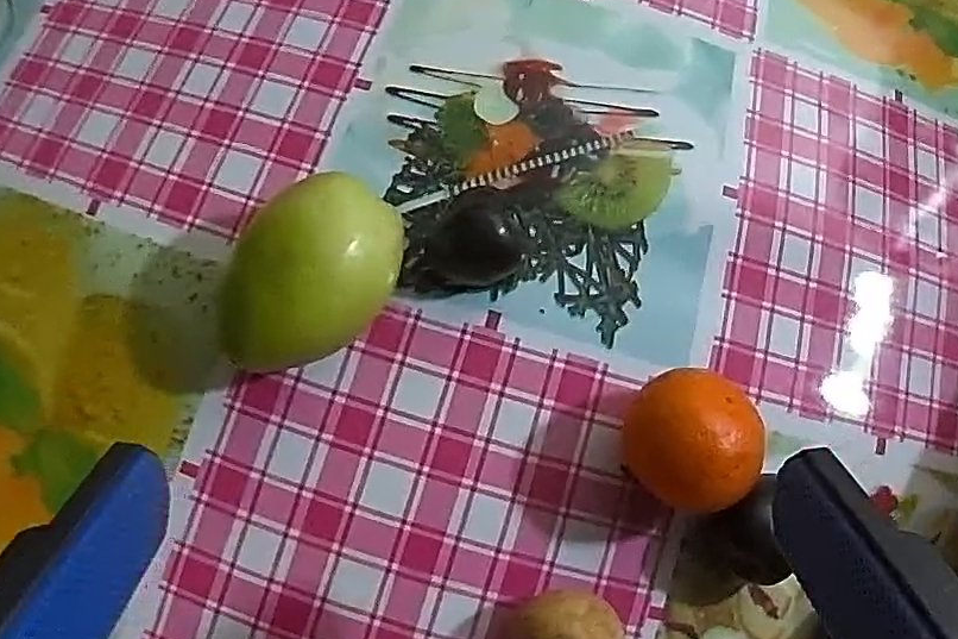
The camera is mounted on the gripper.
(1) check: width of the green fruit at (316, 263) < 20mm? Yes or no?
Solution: No
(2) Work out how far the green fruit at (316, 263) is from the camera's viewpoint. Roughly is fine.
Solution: Roughly 16cm
